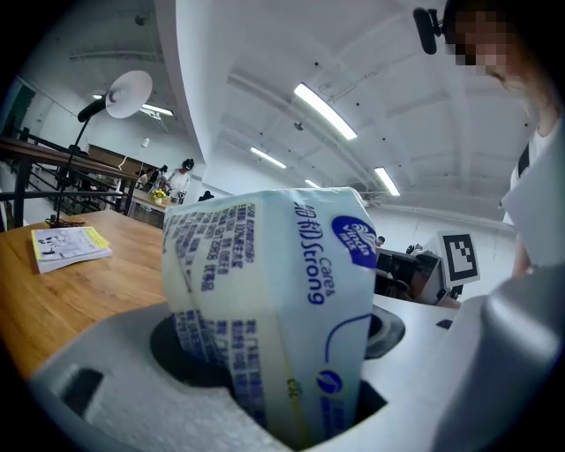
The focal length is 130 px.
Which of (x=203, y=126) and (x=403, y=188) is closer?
(x=203, y=126)

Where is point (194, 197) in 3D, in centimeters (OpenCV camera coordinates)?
(-324.3, -105.1, 439.7)

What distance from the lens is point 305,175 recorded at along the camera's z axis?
5.008 meters

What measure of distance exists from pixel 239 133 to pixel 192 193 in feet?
8.958

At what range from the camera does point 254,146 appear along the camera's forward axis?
3.626 meters

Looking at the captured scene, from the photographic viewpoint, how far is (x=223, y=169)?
462.8cm

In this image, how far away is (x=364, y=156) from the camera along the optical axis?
326.1 cm

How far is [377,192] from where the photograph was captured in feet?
13.028

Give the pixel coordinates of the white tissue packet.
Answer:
(265, 309)

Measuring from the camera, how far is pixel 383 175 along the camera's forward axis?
2463mm

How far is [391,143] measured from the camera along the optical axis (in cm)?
232.5

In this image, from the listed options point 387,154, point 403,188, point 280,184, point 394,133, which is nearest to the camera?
point 394,133

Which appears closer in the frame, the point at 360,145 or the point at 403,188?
the point at 360,145

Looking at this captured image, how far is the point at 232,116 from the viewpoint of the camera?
314.0cm

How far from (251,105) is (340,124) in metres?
2.325

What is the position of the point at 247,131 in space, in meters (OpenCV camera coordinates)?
(-1.067, -2.904, 3.580)

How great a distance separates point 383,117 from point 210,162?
5.311 m

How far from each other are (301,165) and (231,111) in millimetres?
2894
